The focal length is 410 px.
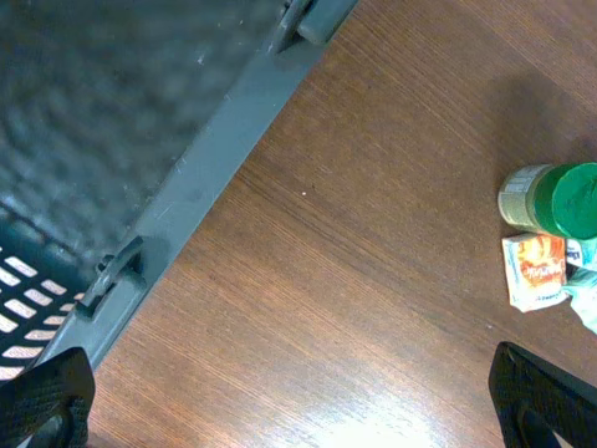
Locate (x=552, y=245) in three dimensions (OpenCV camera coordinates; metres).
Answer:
(0.252, 0.022, 0.399)

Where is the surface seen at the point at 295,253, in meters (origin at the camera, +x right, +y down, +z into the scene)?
(-0.003, 0.030, 0.413)

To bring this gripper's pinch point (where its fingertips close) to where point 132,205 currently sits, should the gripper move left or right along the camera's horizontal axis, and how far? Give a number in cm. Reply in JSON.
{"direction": "left", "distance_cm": 15.0}

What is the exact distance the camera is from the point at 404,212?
1.368 ft

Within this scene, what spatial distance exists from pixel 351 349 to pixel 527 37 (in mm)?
367

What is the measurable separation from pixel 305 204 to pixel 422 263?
0.14 metres

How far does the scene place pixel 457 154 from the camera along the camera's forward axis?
0.41 metres

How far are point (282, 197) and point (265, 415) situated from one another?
232 mm

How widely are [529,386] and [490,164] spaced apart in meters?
0.38

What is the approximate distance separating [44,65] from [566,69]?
503mm

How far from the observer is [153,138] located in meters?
0.36

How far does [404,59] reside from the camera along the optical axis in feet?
1.32

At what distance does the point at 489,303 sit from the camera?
17.05 inches

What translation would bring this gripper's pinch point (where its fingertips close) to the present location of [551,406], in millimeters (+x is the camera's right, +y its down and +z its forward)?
(49, 0, -21)

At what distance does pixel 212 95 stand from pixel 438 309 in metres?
0.31

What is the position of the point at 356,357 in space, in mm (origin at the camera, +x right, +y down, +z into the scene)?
(61, 142, 429)

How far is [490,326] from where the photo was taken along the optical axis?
0.44 m

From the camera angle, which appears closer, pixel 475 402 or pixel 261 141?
pixel 261 141

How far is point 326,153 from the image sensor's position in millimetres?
405

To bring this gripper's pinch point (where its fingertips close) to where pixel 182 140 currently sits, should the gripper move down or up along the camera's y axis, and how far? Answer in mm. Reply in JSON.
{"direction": "up", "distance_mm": 109}

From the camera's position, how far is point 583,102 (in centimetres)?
41.8

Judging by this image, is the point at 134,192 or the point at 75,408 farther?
the point at 134,192

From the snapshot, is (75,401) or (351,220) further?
(351,220)

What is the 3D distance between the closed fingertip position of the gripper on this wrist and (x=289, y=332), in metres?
0.34

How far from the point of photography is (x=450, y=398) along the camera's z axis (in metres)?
0.44

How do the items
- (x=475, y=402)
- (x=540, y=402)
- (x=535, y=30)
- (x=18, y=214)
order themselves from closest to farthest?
(x=540, y=402) → (x=18, y=214) → (x=535, y=30) → (x=475, y=402)

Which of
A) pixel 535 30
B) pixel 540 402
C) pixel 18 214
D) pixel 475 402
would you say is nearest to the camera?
pixel 540 402
